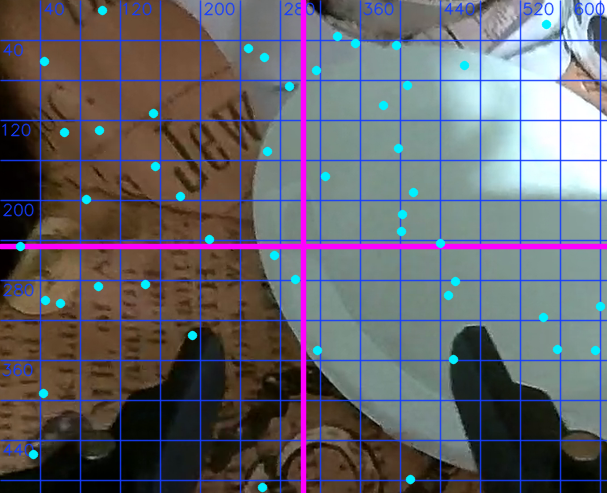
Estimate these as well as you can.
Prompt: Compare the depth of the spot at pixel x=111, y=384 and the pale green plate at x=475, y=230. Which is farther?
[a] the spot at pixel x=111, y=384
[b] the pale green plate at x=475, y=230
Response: [b] the pale green plate at x=475, y=230

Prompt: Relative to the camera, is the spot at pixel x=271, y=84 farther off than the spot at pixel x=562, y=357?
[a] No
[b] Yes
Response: [b] Yes

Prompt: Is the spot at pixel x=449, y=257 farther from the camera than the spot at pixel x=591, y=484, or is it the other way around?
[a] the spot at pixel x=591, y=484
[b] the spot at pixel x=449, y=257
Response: [b] the spot at pixel x=449, y=257

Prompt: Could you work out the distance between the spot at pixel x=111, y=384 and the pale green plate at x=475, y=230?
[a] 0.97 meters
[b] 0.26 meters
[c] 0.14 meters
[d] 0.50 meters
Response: [c] 0.14 meters

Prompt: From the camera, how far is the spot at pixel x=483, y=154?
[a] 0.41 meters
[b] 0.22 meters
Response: [b] 0.22 meters

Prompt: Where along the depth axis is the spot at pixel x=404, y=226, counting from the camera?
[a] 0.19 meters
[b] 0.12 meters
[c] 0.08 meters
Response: [a] 0.19 meters

